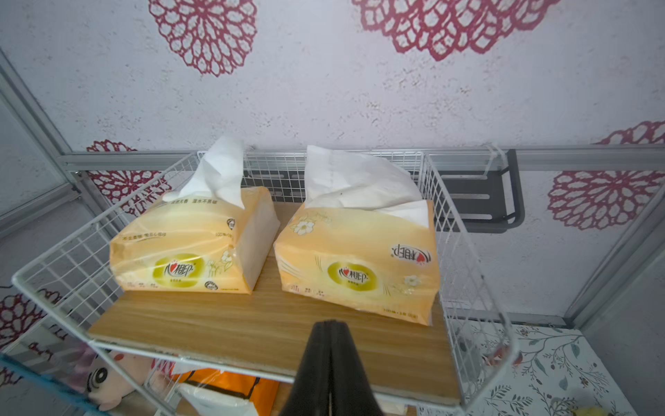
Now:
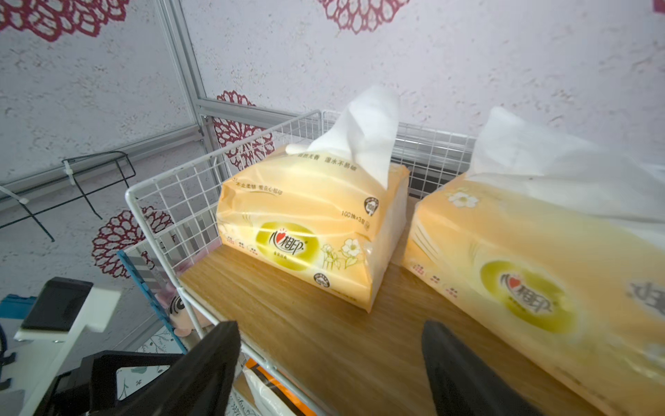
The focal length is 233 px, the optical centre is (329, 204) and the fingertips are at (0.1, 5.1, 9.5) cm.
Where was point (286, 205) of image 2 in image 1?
[171, 242]
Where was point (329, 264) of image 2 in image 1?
[213, 273]
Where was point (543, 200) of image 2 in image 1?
[351, 206]
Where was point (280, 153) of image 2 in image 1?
[159, 202]
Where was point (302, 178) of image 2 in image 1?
[178, 219]
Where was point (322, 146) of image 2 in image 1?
[189, 191]
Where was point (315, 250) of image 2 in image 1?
[202, 267]
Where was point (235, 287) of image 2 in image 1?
[144, 318]
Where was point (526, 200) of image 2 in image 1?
[340, 212]
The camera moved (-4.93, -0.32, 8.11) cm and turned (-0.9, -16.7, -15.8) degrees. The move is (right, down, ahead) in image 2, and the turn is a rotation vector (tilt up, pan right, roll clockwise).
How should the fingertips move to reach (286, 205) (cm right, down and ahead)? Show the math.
Same point in image 1: (171, 242)
Lens distortion: small
Without the rotation = (171, 242) rotated by (0.9, 16.7, 15.8) degrees = (252, 204)
Shift in x = 252 − 286 = -34 px
Pixels from centre = 252 − 329 = -77 px
Depth = (focal length × move right − pixels from centre × move ahead) ÷ shift = (233 × (-4.93) − (-77) × 8.11) ÷ (-34) = (-1148.69 − (-624.47)) ÷ (-34) = -524.22 ÷ (-34) = 15.4 cm
Right of the camera = (x − centre x) × depth ÷ focal length = (286 − 329) × 15.4 ÷ 233 = -2.8 cm
Down from the camera = (y − centre y) × depth ÷ focal length = (205 − 204) × 15.4 ÷ 233 = 0.1 cm
Offset = (right, down, depth) − fingertips = (-2.8, 0.1, 15.4) − (0.1, 5.1, 9.5) = (-2.9, -5.0, 5.9) cm
Would closing now pinch that exact spot? no
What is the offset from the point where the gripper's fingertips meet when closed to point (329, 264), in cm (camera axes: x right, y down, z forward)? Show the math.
Same point in image 1: (213, 273)
Lens distortion: small
Without the rotation = (213, 273) rotated by (0.9, 16.7, 15.8) degrees = (276, 241)
Shift in x = 276 − 329 = -53 px
Pixels from centre = 276 − 329 = -53 px
Depth = (focal length × move right − pixels from centre × move ahead) ÷ shift = (233 × (-4.93) − (-53) × 8.11) ÷ (-53) = (-1148.69 − (-429.83)) ÷ (-53) = -718.86 ÷ (-53) = 13.6 cm
Right of the camera ≈ 0.0 cm
Down from the camera ≈ 3.3 cm
Offset = (right, down, depth) − fingertips = (0.0, 3.3, 13.6) − (0.1, 5.1, 9.5) = (-0.1, -1.8, 4.1) cm
Would closing now pinch that exact spot? no
